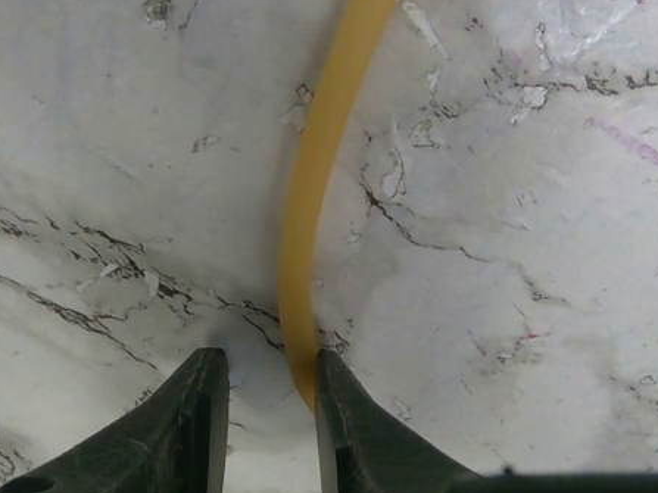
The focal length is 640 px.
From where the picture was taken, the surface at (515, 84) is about 12.0 cm away.
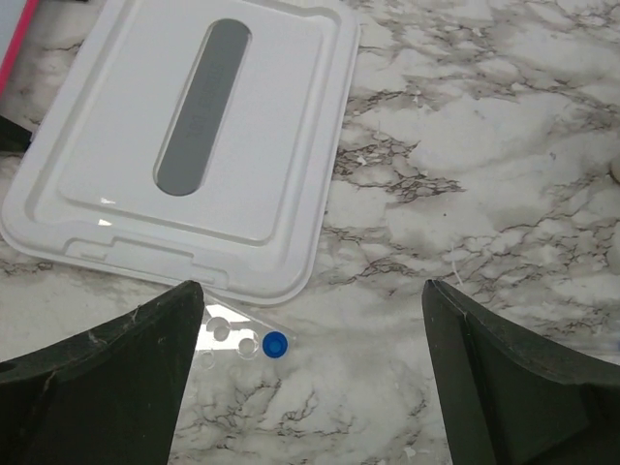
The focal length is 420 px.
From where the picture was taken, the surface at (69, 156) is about 30.6 cm away.
